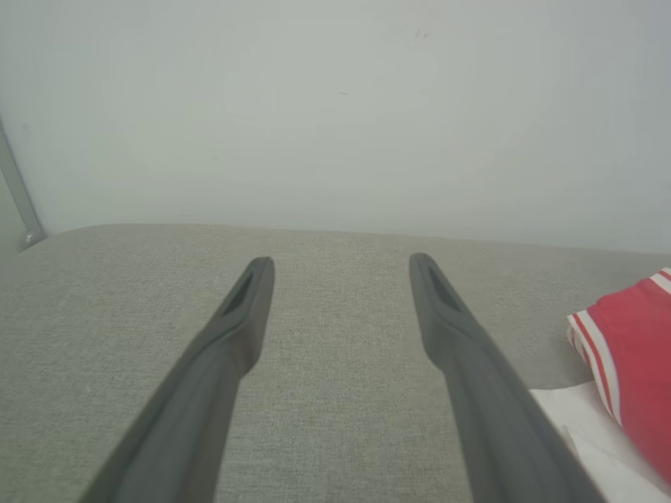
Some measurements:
1. What's the extra depth of pixel (623,110) beyond pixel (628,380)? Reply in plain English.
Around 30.4 cm deeper.
2. Say the depth of pixel (154,128). Reply in plain English.
I'd estimate 55.9 cm.
3. How far is pixel (154,128) to pixel (616,356)? Reply in plain English.
Roughly 65.3 cm in a straight line.
